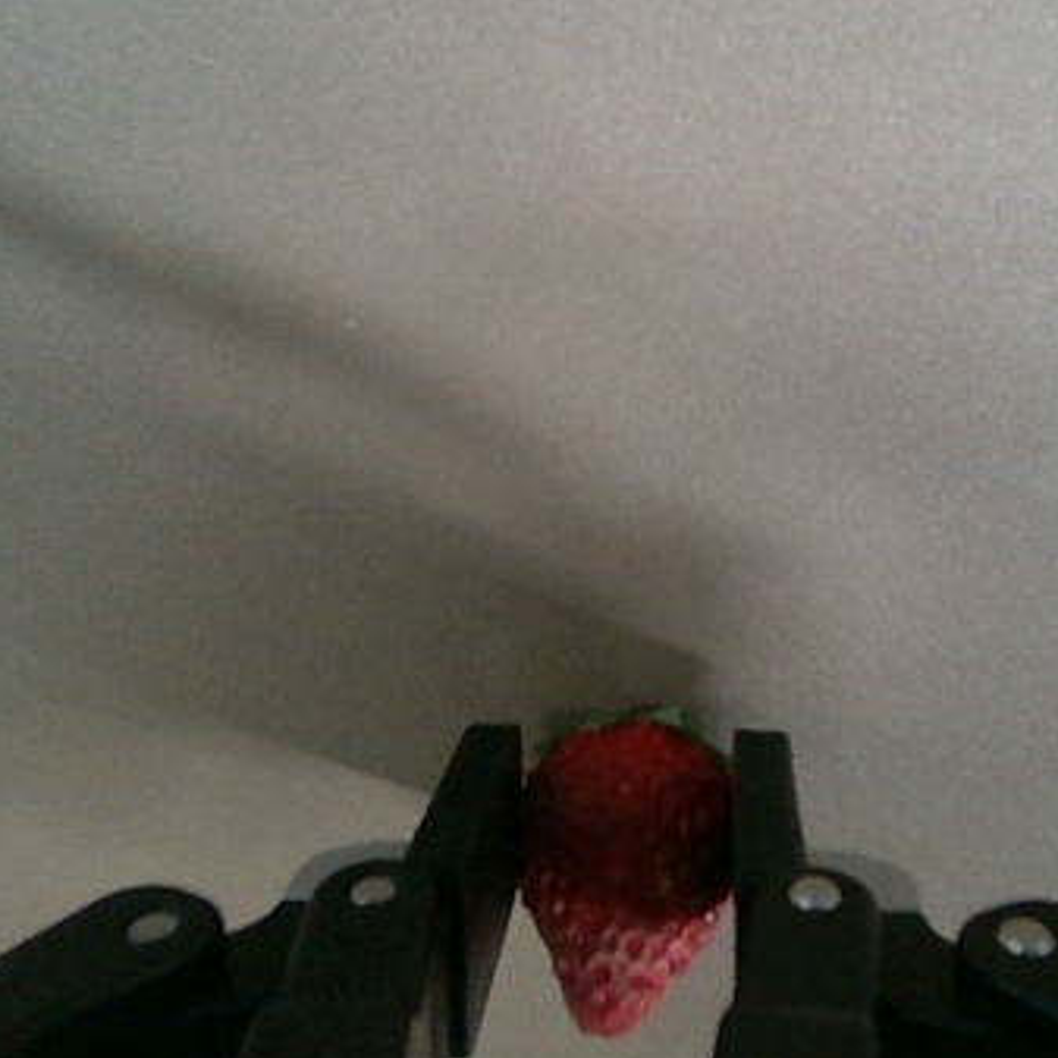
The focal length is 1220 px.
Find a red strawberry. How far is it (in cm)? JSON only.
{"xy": [632, 795], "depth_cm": 14.5}
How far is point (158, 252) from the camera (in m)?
0.146
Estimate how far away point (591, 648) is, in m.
0.162
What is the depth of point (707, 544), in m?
0.159
